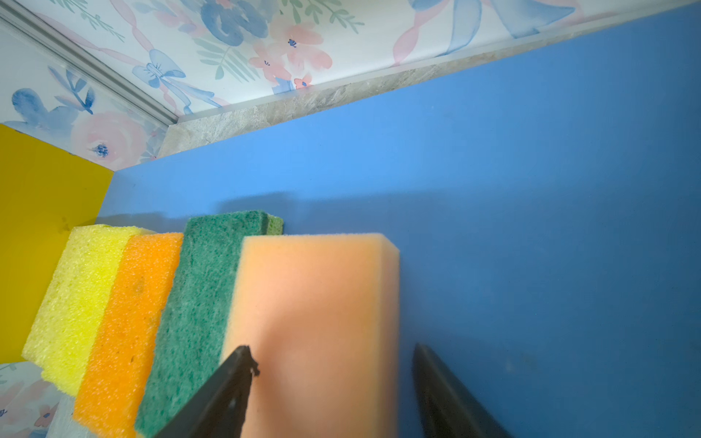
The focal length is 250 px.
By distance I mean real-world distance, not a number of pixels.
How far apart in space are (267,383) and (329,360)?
0.027 m

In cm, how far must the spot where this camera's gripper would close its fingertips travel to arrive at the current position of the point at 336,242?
4.2

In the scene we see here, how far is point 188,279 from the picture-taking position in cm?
14.9

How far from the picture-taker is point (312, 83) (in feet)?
1.398

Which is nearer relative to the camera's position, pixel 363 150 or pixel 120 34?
pixel 363 150

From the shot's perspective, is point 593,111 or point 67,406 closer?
point 593,111

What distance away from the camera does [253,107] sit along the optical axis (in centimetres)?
46.0

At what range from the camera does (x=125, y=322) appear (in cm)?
16.6

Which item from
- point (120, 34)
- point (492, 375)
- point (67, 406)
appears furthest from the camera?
point (67, 406)

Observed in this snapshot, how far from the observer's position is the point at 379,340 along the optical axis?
3.23 inches

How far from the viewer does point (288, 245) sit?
107mm

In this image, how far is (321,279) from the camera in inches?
3.72

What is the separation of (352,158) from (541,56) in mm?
96

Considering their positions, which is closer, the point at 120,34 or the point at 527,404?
the point at 527,404

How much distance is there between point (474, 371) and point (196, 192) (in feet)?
0.706

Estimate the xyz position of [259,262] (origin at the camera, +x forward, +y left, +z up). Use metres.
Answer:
(0.112, 0.033, -0.019)

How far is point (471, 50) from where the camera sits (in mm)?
297

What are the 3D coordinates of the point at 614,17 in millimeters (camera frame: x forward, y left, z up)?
(239, -275, 183)

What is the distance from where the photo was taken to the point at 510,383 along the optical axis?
84mm

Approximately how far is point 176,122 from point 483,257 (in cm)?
74.6

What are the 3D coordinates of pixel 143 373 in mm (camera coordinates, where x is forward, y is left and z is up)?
(143, 110, -84)

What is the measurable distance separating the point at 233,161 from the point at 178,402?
0.148 m

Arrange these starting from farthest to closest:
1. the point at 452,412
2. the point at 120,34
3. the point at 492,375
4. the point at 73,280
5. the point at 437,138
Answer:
1. the point at 120,34
2. the point at 73,280
3. the point at 437,138
4. the point at 492,375
5. the point at 452,412

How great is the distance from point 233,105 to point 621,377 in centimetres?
60.5

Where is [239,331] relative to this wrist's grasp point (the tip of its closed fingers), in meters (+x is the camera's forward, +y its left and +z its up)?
(0.010, 0.038, 0.006)

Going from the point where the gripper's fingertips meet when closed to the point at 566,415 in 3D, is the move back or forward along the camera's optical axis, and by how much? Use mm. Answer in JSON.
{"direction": "back", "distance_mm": 18}

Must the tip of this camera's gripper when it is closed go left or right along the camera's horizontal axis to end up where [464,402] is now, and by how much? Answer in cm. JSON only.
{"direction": "right", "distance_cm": 3.6}
